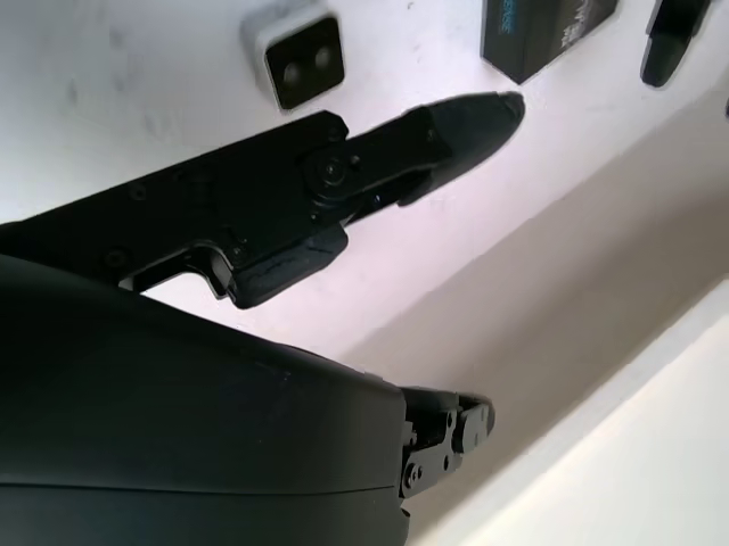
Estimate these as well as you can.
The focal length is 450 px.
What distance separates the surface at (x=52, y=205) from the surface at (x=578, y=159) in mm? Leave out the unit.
621

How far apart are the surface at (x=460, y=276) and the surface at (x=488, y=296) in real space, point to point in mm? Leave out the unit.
208

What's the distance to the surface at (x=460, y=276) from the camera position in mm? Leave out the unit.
712

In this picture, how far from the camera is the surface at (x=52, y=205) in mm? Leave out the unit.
209

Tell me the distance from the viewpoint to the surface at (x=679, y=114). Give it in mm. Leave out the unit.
768

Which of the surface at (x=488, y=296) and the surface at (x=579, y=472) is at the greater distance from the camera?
surface at (x=488, y=296)

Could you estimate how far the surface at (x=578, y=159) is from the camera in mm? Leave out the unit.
628

